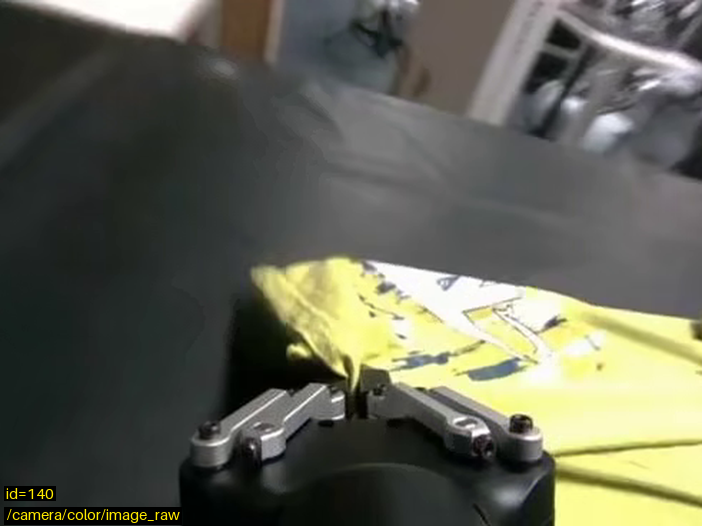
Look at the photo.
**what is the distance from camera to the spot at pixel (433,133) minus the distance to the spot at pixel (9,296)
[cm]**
31

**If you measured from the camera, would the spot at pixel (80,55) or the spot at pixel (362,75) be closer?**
spot at pixel (80,55)

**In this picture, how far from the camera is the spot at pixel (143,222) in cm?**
31

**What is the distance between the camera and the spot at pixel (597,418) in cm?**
27

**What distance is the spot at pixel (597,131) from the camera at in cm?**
273

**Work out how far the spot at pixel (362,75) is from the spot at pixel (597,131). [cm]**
141

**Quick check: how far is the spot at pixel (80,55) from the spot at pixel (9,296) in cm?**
32

